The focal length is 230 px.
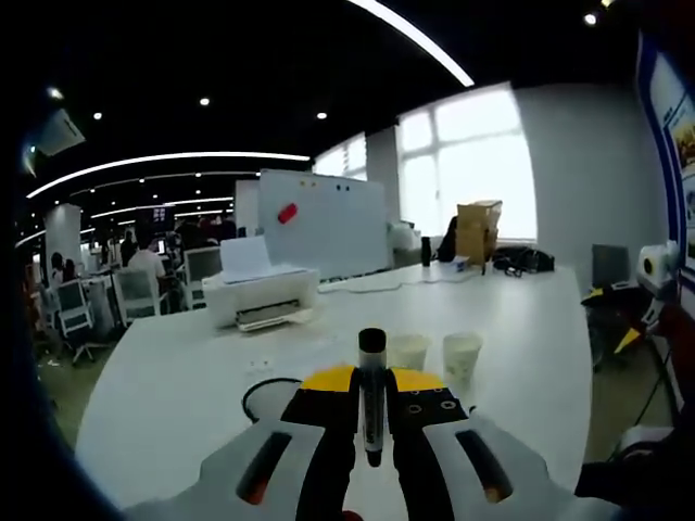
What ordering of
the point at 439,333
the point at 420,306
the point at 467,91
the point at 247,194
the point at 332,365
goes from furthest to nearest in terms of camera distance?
1. the point at 247,194
2. the point at 467,91
3. the point at 420,306
4. the point at 439,333
5. the point at 332,365

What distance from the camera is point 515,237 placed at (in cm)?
196.4

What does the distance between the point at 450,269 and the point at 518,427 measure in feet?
4.260

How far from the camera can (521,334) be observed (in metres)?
0.485

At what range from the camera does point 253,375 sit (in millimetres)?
397

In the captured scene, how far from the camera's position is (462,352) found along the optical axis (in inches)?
12.85

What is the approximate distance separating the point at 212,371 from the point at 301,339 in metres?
0.266

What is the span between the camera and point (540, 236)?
5.712ft

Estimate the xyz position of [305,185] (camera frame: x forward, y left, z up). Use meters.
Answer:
(1.154, 0.332, 0.410)

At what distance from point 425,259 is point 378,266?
1.271ft

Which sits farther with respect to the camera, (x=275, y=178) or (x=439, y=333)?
(x=275, y=178)

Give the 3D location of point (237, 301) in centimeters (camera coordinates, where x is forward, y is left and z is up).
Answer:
(64.7, 42.1, -12.9)

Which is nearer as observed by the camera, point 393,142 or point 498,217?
point 498,217

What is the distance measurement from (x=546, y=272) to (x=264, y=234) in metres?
1.635

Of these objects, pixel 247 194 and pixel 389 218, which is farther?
pixel 247 194

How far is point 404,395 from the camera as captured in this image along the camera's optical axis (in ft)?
0.261

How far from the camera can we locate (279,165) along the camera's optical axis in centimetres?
457.2

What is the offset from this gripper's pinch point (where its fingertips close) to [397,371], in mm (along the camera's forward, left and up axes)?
(-26, -17, -1)

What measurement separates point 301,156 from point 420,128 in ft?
8.426

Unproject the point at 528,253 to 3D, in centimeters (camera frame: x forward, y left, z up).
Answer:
(121.1, -103.4, 5.0)

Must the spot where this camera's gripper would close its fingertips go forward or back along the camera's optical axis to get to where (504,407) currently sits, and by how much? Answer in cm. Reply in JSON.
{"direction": "forward", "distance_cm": 13.7}

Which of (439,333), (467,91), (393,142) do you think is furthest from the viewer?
(393,142)

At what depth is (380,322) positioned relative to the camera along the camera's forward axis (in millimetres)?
688

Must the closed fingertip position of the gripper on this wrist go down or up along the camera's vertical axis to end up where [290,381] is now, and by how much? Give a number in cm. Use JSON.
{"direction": "down", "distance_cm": 10.4}

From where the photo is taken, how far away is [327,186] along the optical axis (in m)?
1.246

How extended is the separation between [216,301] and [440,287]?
0.935 metres

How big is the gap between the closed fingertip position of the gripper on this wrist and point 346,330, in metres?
0.540
